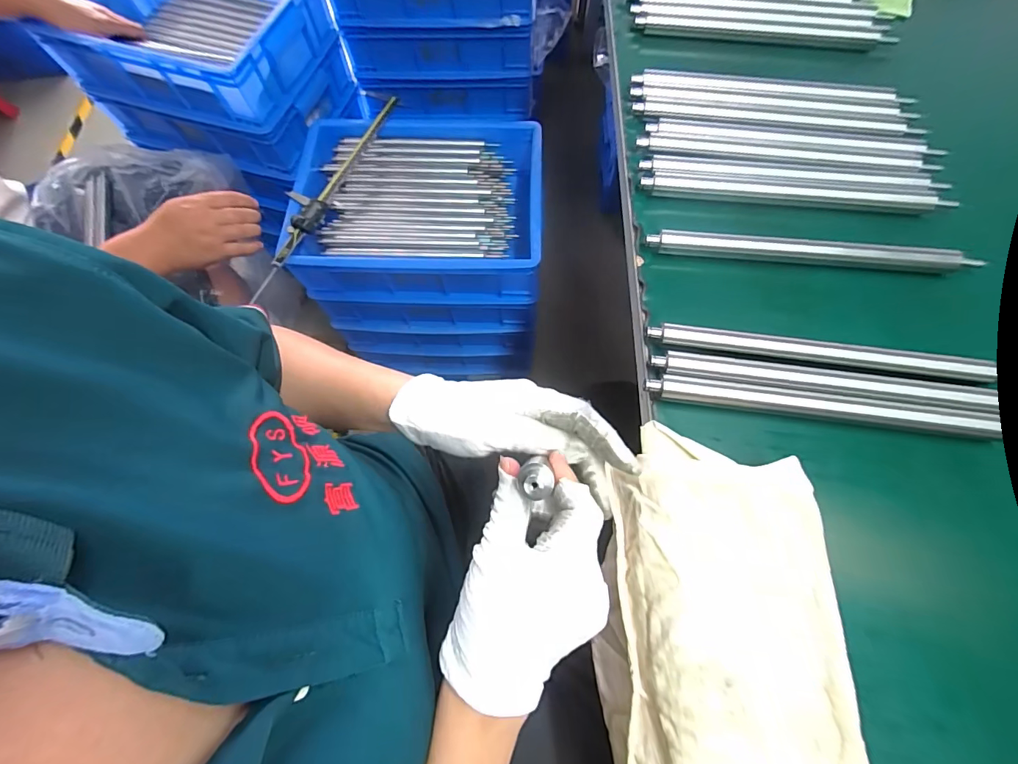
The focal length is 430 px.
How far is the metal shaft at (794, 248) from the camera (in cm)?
36.3
